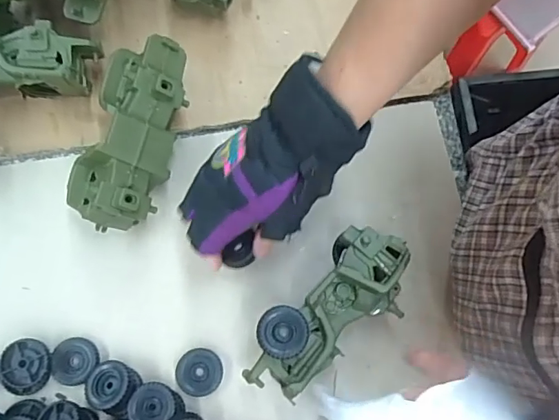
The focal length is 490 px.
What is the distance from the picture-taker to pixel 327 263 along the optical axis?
0.52 m

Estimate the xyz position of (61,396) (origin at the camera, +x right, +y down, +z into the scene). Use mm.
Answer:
(-211, 181, 477)

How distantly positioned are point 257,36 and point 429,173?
0.25 metres

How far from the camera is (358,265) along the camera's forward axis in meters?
0.45

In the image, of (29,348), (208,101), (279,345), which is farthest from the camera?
(208,101)

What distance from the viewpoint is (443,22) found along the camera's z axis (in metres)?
0.32

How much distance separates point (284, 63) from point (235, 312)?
28.2 centimetres

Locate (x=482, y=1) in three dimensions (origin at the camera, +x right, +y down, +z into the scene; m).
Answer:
(0.127, -0.130, 0.307)

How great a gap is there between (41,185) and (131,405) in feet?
0.82

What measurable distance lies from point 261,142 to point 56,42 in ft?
0.81

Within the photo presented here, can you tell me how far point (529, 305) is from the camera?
345 mm

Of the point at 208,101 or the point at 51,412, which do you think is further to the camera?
the point at 208,101

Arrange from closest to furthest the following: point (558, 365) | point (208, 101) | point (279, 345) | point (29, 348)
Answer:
point (558, 365)
point (279, 345)
point (29, 348)
point (208, 101)

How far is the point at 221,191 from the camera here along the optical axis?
1.352 feet

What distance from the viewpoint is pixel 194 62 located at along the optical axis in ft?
1.84

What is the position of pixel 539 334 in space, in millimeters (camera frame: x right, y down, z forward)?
(181, 86, 335)

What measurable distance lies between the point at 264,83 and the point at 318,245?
191 mm

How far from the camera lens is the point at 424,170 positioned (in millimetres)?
547

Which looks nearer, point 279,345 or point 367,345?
point 279,345

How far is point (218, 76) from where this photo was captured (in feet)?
1.83

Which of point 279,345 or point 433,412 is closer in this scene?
point 433,412

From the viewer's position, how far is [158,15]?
57.3 centimetres

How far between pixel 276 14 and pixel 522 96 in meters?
0.75
